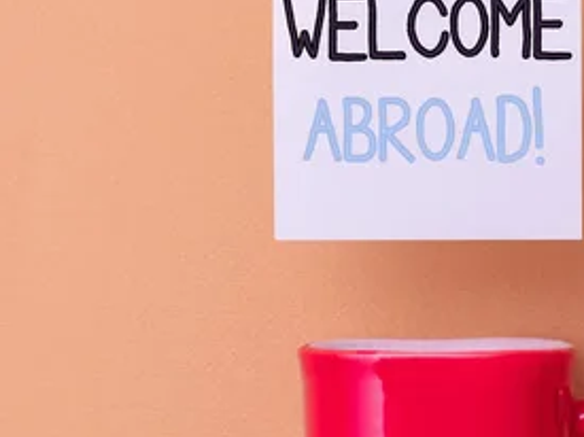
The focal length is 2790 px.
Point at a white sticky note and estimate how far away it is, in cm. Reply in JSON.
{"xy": [427, 83], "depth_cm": 71.1}
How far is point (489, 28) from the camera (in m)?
0.709
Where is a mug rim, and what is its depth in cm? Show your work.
Pixel: (438, 346)
Opposite edges: (302, 348), (572, 346)
Apparent size = sqrt((572 - 302)**2 + (348 - 346)**2) = 270 px
Real size ~ 7.0 cm
Distance from the camera = focal length * real size / apparent size = 2790 * 7.0 / 270 = 72.3 cm
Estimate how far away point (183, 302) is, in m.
0.764
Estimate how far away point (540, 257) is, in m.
0.762
